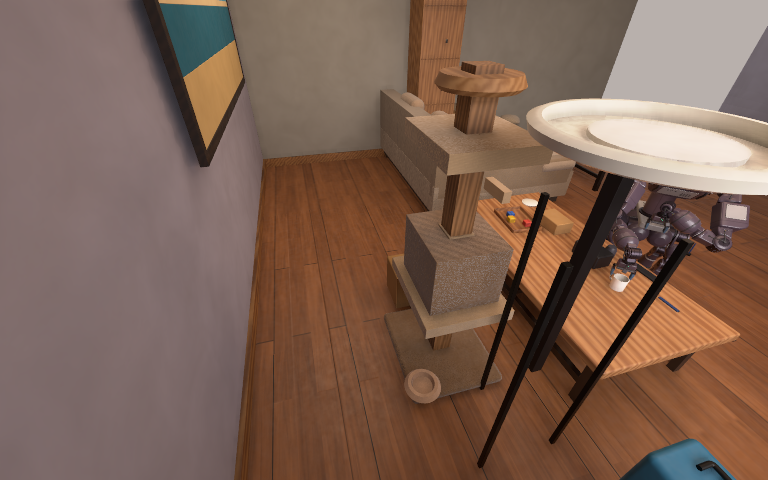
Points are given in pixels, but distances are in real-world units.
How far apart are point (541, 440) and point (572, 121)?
5.459 ft

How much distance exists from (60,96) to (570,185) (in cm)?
486.8

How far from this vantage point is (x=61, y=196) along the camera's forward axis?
0.711 m

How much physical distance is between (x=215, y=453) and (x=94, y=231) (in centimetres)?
105.6

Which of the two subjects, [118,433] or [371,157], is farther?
[371,157]

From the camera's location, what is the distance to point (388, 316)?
2395 mm

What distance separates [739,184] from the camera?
601 mm

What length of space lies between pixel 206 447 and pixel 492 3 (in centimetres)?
552.3

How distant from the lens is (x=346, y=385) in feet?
6.619

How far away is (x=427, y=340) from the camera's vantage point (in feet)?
7.293

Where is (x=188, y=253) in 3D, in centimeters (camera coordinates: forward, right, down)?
(138.0, -83.6, 5.8)

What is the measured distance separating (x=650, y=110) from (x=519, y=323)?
1725 millimetres

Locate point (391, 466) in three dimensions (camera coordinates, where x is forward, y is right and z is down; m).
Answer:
(1.661, 0.039, 1.166)

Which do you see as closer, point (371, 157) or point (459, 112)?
point (459, 112)

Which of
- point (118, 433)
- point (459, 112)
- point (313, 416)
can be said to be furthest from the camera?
point (313, 416)

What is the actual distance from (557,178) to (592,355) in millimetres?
2441

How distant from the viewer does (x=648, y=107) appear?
1065mm

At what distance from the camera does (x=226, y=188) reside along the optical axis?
2.231 meters

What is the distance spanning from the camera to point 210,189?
1.847m

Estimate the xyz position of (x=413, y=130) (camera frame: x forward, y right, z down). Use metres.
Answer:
(1.445, 0.132, -0.490)

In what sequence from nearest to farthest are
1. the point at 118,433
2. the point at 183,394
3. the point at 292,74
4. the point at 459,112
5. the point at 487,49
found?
the point at 118,433, the point at 183,394, the point at 459,112, the point at 292,74, the point at 487,49

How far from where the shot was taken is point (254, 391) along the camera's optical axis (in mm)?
1983

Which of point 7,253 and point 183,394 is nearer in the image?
point 7,253
